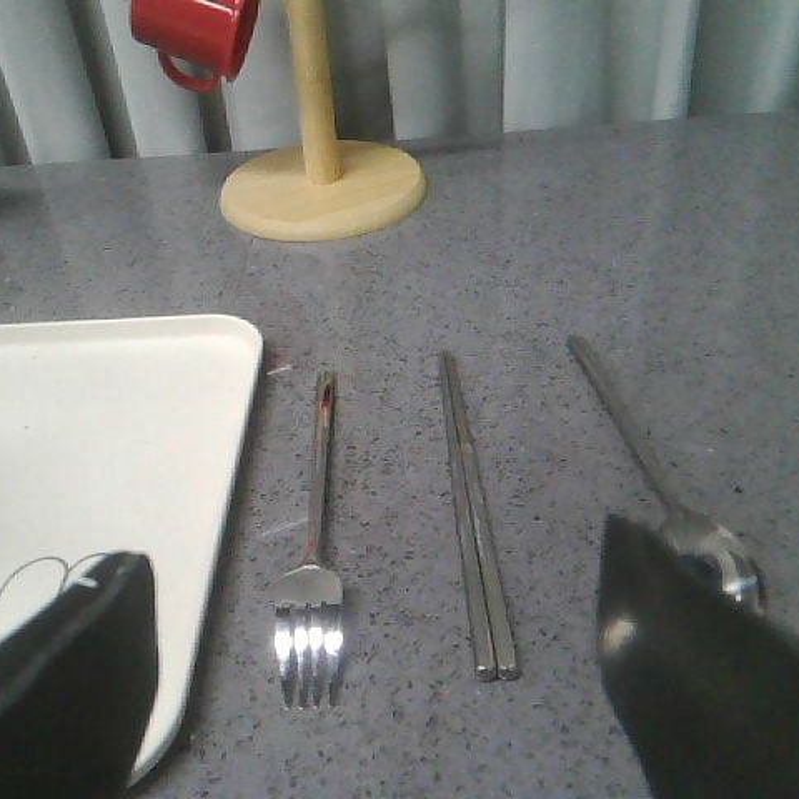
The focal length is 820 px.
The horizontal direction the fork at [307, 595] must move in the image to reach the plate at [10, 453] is left.
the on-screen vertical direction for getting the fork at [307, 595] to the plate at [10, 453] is up
